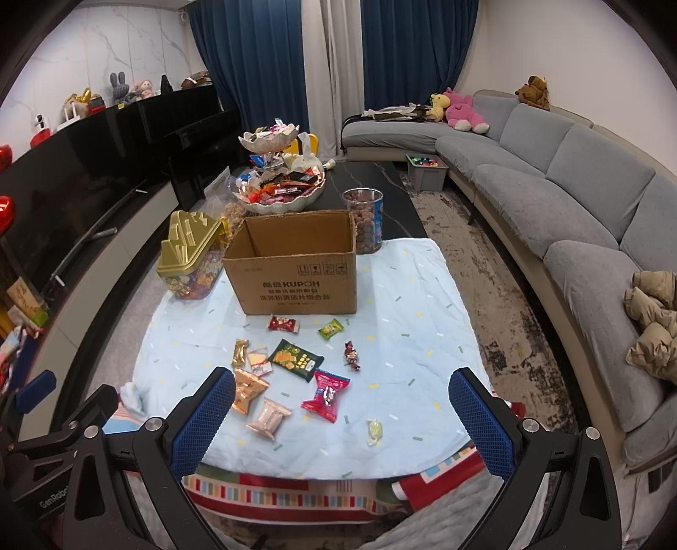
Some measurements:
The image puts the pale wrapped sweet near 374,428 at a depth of 348 millimetres.
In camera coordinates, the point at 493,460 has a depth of 65 millimetres.
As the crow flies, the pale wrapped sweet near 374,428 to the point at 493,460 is 318 millimetres.
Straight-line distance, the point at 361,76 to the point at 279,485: 3038 millimetres.
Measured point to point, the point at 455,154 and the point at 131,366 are 2165 millimetres apart.
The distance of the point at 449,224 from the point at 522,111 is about 1263 millimetres.
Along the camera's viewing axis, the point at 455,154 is 1398 millimetres out.
